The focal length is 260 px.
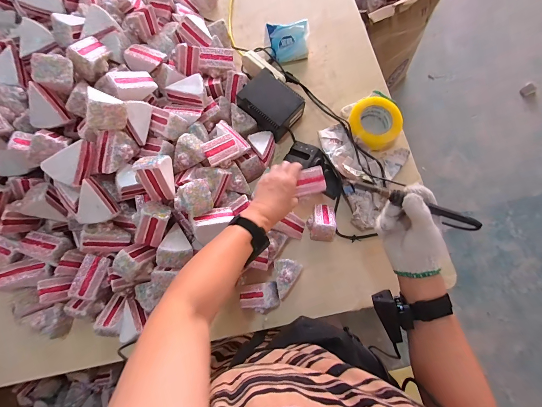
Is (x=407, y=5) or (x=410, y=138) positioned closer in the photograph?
(x=407, y=5)

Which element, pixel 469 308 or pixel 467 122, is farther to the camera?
pixel 467 122

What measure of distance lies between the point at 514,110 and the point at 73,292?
7.042 feet

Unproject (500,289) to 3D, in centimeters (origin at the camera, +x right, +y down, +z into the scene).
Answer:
(114.0, 42.9, 131.3)

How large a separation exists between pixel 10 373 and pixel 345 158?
916mm

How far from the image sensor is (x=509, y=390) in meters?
1.19

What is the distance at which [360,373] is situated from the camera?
0.31 meters

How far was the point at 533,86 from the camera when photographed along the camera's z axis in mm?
1538

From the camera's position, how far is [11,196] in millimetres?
561

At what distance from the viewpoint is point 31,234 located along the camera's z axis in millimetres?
582

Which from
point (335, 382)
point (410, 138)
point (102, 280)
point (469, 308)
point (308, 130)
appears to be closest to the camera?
point (335, 382)

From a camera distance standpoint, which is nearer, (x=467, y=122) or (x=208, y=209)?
(x=208, y=209)

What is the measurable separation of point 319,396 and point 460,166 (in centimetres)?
153.0

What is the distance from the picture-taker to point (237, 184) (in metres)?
0.61

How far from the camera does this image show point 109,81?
53.3cm

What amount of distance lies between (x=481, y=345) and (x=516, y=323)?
22.5 centimetres

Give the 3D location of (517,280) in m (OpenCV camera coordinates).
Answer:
(1.229, 0.384, 1.317)

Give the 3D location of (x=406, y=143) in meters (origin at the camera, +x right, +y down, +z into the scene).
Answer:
(0.355, -0.158, 0.693)

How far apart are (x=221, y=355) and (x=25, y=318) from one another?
1.422 feet

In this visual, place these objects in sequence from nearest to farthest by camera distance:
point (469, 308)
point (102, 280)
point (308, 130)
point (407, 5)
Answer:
1. point (102, 280)
2. point (308, 130)
3. point (407, 5)
4. point (469, 308)

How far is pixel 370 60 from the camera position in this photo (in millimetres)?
757

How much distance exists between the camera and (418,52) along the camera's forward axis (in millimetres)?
1528

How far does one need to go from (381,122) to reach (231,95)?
0.41m
